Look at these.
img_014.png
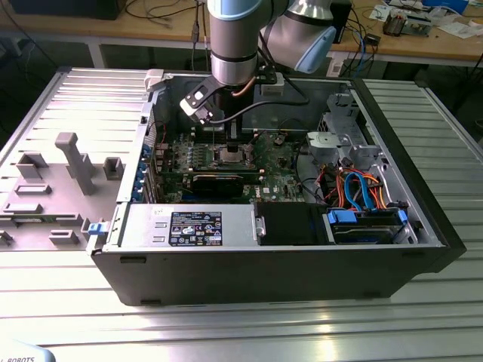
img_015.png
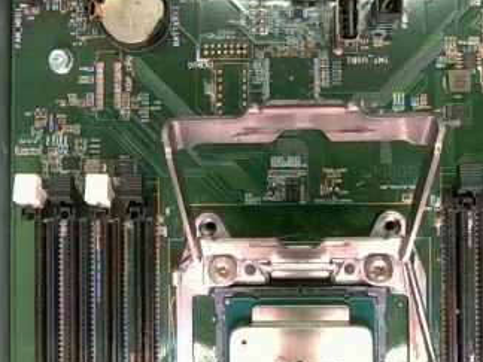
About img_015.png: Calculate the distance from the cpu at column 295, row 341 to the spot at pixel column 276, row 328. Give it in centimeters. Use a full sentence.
The actual distance between the cpu at column 295, row 341 and the spot at pixel column 276, row 328 is close to 0.7 centimeters.
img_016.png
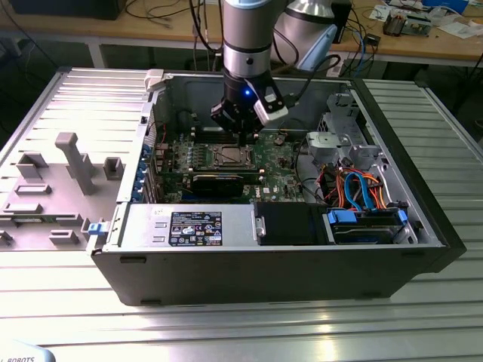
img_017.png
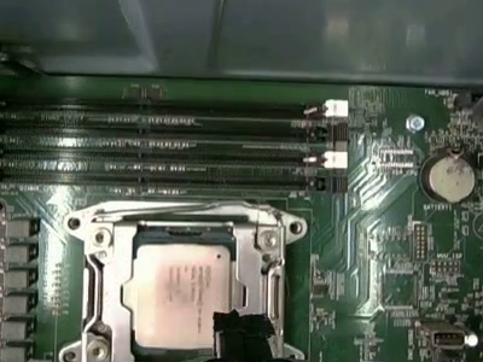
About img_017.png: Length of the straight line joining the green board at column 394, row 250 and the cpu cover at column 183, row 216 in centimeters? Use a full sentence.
distance from the green board at column 394, row 250 to the cpu cover at column 183, row 216 is roughly 9.2 centimeters
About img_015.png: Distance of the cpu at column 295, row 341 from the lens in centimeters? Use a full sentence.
The camera sees the cpu at column 295, row 341 at a depth of 17.3 centimeters.
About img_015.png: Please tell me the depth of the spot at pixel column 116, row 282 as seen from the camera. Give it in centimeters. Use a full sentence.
Seen from the camera, the spot at pixel column 116, row 282 lies at a depth of 18.3 centimeters.
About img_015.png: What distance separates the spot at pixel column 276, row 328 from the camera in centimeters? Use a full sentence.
The camera's distance to the spot at pixel column 276, row 328 comes out to 17.3 centimeters.
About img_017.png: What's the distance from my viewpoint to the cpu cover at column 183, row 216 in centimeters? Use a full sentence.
The range from the camera to the cpu cover at column 183, row 216 is 20.2 centimeters.
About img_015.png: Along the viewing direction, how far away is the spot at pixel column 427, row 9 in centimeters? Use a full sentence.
The depth of the spot at pixel column 427, row 9 is 17.8 centimeters.
